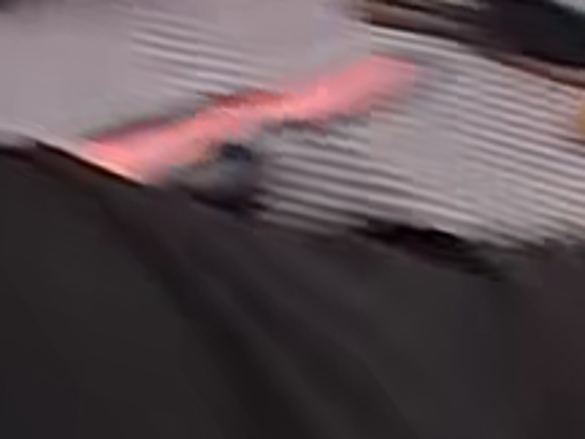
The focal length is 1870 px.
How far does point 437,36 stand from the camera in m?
1.22

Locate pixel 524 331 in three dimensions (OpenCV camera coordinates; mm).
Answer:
(51, 25, 409)

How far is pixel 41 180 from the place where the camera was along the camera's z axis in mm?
286

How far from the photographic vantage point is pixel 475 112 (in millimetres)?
1068

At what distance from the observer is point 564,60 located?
1.18 meters

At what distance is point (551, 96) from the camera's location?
112.0 cm

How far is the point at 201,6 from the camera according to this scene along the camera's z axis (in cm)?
121.6

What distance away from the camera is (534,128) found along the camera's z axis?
1076 millimetres

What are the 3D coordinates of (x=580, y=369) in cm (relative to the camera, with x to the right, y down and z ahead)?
(6.7, 3.5, 43.3)

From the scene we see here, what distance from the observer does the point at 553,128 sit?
1.09 m

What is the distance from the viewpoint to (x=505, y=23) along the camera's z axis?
1.21 meters

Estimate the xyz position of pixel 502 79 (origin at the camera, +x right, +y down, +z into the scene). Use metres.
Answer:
(0.128, -0.085, 1.139)
